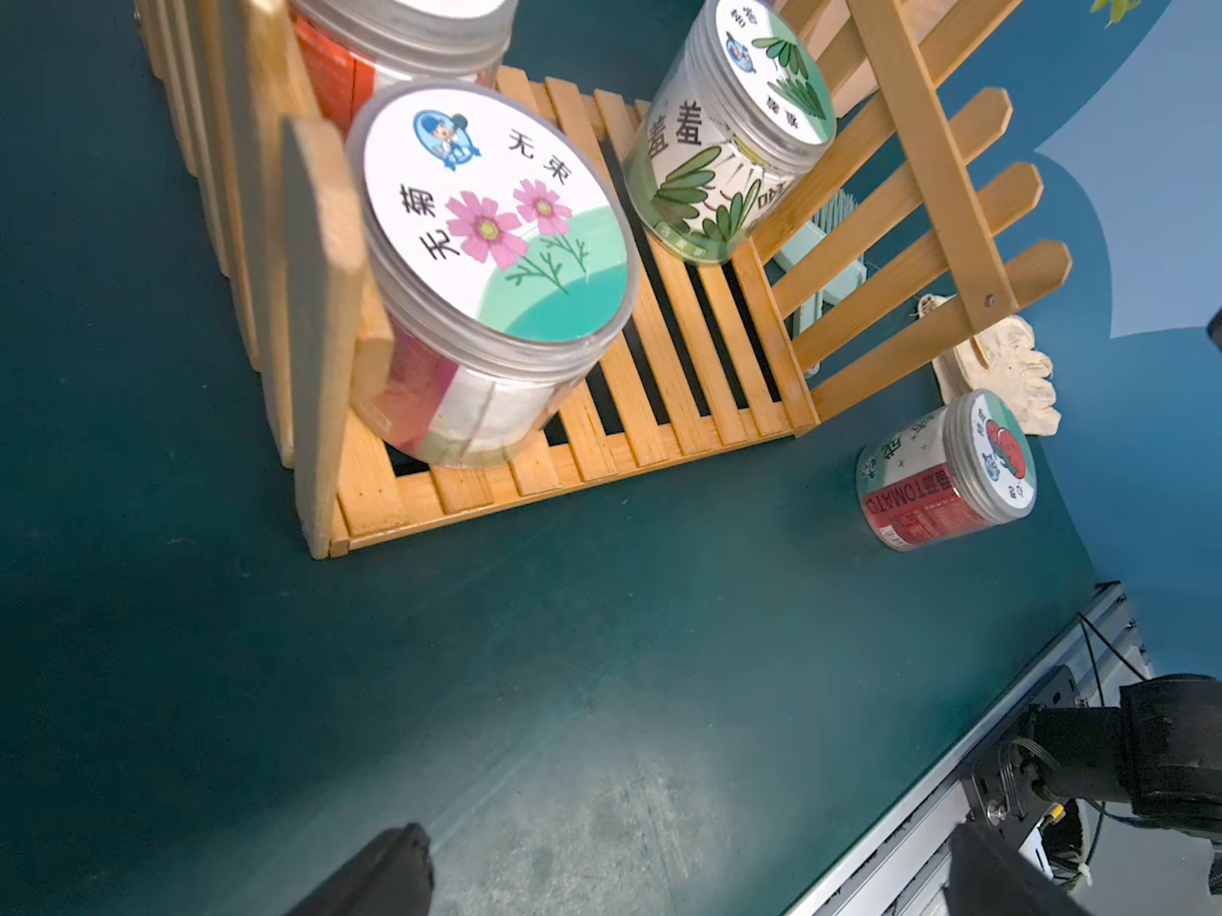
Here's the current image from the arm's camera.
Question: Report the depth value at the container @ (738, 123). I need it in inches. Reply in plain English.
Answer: From where the picture was taken, the container @ (738, 123) is about 9.8 in away.

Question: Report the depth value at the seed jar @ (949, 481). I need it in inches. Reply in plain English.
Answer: From where the picture was taken, the seed jar @ (949, 481) is about 13.4 in away.

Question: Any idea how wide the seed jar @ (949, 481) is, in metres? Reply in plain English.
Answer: Measured across, the seed jar @ (949, 481) comes to 0.077 m.

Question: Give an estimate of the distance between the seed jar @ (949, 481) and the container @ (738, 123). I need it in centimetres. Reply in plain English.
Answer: The distance of the seed jar @ (949, 481) from the container @ (738, 123) is about 22.3 cm.

